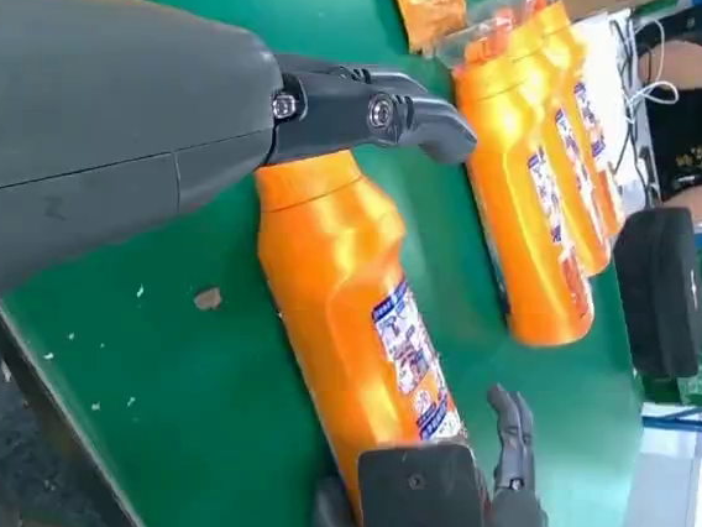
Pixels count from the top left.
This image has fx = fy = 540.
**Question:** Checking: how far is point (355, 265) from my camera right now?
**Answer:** Approx. 25.1 cm

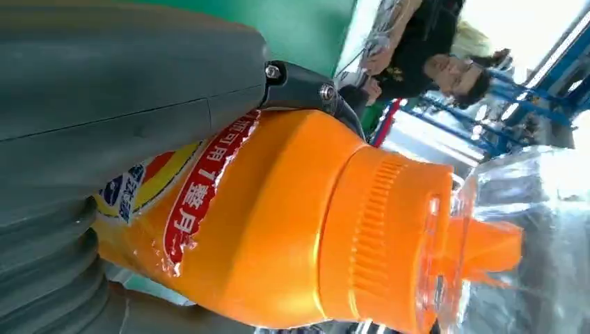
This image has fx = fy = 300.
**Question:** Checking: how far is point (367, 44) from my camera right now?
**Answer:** Approx. 102.0 cm

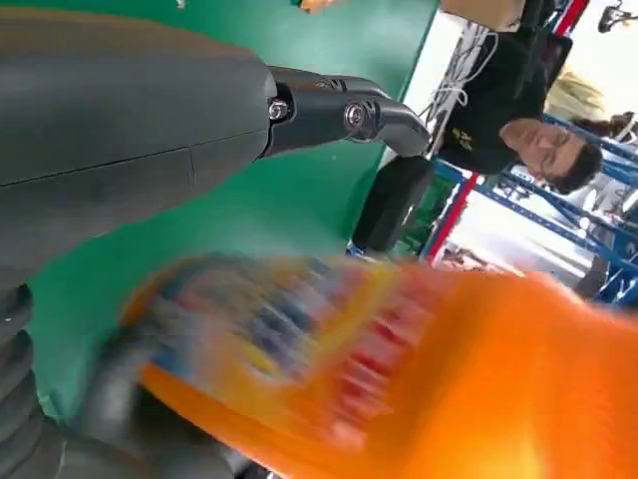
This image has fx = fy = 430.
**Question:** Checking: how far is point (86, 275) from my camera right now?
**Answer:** Approx. 37.0 cm

